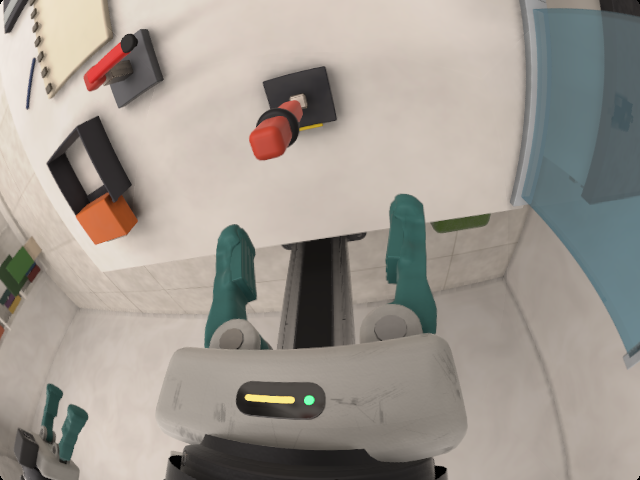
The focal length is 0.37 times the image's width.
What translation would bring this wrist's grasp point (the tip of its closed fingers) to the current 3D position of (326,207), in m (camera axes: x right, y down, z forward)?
(0.011, -0.043, 0.247)

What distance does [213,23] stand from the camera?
0.19m

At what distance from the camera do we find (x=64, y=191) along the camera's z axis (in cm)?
28.0

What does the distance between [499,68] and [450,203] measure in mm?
234

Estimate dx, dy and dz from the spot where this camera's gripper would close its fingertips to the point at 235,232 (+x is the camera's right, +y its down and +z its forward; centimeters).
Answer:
(-4.1, 0.4, -0.8)

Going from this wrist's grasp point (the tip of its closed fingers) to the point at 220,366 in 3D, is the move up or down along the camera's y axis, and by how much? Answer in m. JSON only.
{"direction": "down", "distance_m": 0.037}

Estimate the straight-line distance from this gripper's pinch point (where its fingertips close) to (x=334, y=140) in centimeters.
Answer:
21.7

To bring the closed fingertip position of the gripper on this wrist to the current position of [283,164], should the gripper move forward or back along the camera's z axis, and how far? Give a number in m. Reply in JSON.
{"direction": "forward", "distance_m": 0.200}

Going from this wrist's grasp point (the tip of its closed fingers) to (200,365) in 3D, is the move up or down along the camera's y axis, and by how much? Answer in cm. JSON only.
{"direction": "down", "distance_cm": 3.8}

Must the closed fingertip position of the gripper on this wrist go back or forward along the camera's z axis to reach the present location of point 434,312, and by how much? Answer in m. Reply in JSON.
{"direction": "back", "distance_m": 0.058}

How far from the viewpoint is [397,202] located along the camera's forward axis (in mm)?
102

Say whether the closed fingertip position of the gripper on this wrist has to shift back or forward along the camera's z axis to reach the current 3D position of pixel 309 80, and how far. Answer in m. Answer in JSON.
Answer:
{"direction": "forward", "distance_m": 0.110}

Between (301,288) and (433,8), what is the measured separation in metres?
0.79

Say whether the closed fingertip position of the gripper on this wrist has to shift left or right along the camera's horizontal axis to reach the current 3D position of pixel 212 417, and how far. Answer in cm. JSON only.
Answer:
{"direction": "left", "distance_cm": 2.2}

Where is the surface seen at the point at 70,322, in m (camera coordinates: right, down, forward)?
(-4.286, 1.417, 2.319)

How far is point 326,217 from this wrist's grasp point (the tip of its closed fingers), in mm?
261

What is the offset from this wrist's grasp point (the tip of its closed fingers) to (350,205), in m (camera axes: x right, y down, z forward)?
(0.048, -0.046, 0.243)

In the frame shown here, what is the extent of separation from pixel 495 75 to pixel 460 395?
14.88 inches

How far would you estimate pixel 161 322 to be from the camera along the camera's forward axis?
207.6 centimetres

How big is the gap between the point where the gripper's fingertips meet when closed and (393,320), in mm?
70
